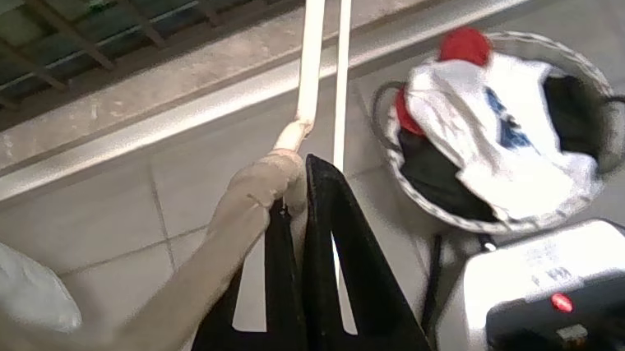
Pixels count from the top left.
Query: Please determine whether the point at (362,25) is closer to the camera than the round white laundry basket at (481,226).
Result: nope
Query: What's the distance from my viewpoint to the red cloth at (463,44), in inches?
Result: approximately 37.5in
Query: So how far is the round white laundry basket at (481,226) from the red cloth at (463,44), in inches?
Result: approximately 12.2in
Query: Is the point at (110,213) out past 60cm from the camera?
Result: yep
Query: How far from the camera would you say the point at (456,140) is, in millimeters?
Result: approximately 921mm
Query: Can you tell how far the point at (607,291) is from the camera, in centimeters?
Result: approximately 96.6cm
